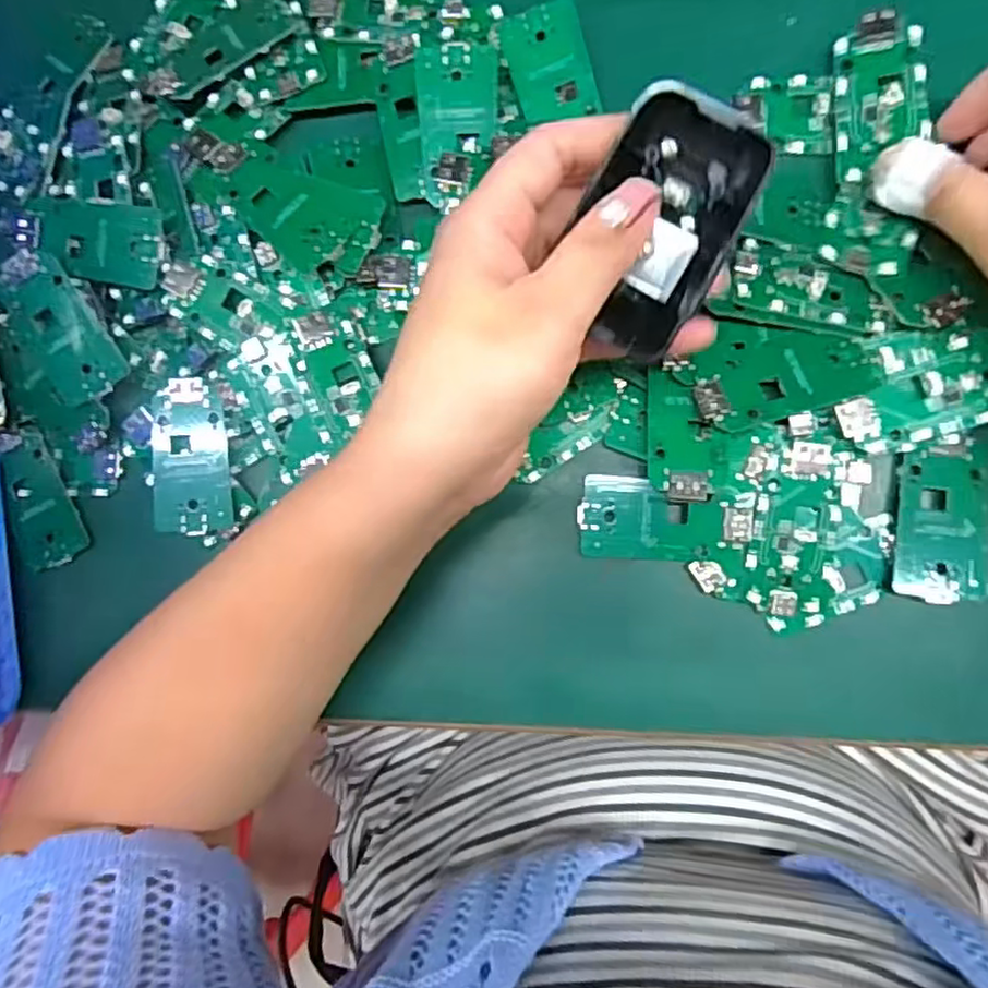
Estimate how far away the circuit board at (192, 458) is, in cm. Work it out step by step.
Opposite edges: (186, 377), (195, 536)
Actual size ≈ 6.6 cm
Apparent size = √((195 − 186)² + (536 − 377)²) = 159 px
Focal length ≈ 740 px
Distance from the camera = focal length × actual size / apparent size = 740 × 6.6 / 159 = 30.7 cm
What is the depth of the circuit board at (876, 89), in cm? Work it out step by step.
Opposite edges: (859, 21), (863, 191)
Actual size ≈ 6.4 cm
Apparent size = √((863 − 859)² + (191 − 21)²) = 170 px
Distance from the camera = focal length × actual size / apparent size = 740 × 6.4 / 170 = 27.9 cm
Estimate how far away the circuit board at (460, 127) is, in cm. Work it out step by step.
Opposite edges: (453, 41), (453, 206)
Actual size ≈ 6.6 cm
Apparent size = 206 − 41 = 165 px
Distance from the camera = focal length × actual size / apparent size = 740 × 6.6 / 165 = 29.6 cm
